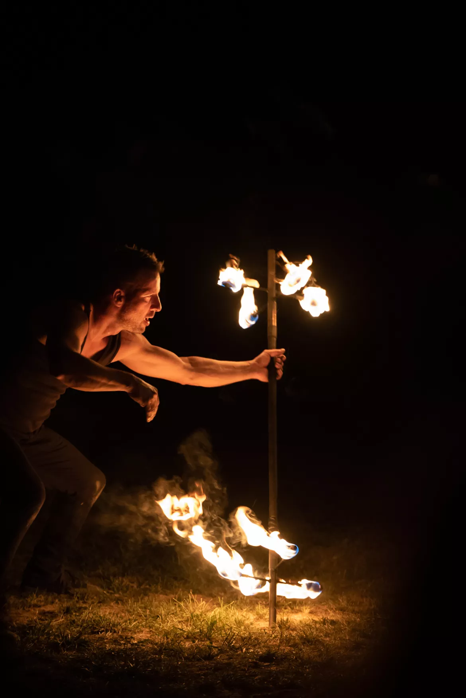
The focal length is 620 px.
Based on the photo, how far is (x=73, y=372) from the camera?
3.53 meters

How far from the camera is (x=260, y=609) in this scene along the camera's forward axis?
14.0ft

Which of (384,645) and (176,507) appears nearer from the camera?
(384,645)

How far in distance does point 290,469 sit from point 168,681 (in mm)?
6109

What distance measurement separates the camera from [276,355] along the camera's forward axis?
4.19 meters

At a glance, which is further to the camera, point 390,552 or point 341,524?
point 341,524

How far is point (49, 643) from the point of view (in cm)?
340

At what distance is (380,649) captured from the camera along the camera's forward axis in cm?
335

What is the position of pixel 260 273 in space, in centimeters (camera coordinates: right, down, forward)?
(19, -53, 432)

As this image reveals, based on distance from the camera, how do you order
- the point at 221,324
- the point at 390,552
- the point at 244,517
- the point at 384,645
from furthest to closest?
1. the point at 221,324
2. the point at 390,552
3. the point at 244,517
4. the point at 384,645

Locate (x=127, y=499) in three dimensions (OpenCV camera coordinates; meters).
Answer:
(-1.24, 1.77, 7.23)

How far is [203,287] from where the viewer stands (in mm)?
10148

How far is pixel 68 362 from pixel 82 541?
10.8ft

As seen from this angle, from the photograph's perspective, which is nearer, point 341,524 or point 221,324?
point 341,524

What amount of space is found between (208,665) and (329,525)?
3.86m

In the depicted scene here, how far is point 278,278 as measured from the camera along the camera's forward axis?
4352 mm

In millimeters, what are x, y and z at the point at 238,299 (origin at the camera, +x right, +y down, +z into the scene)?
(100, -868, 10688)

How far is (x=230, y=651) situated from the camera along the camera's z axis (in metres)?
3.32

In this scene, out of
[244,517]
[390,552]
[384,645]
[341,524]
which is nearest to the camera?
[384,645]

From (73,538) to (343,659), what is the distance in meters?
2.21

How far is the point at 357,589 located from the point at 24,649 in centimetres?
262

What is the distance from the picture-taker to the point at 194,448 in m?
8.62

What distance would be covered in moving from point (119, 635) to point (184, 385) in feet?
22.4
